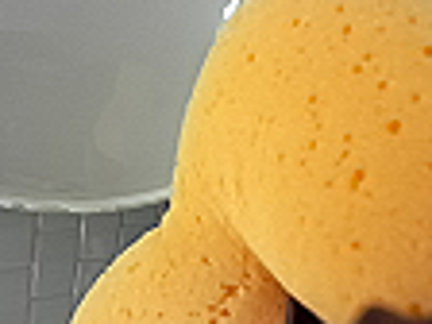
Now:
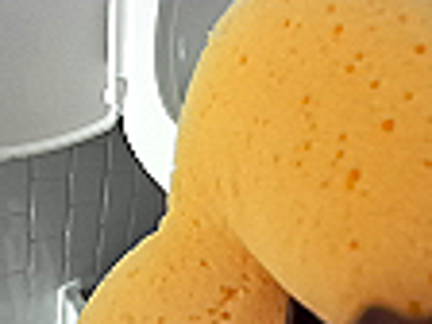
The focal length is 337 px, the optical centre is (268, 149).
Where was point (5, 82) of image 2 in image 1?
[107, 133]
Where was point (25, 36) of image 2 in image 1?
[129, 89]
